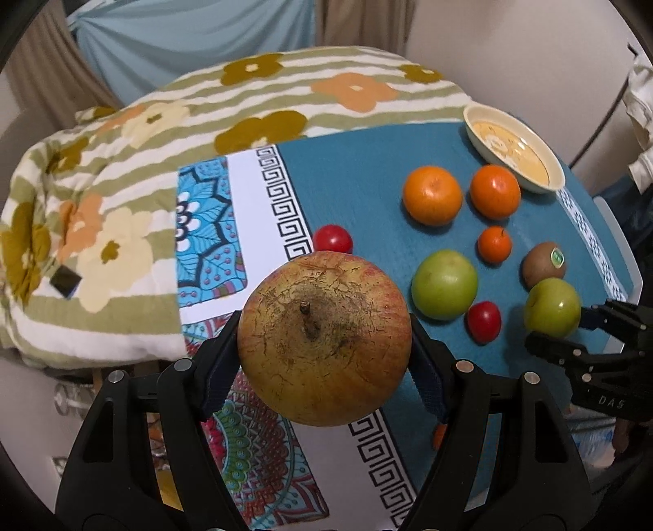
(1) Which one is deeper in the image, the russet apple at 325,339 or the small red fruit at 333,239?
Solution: The small red fruit
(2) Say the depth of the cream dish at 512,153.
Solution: 30.3cm
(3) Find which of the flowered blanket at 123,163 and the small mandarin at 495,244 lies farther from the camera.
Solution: The flowered blanket
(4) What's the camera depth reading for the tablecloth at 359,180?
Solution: 26.2cm
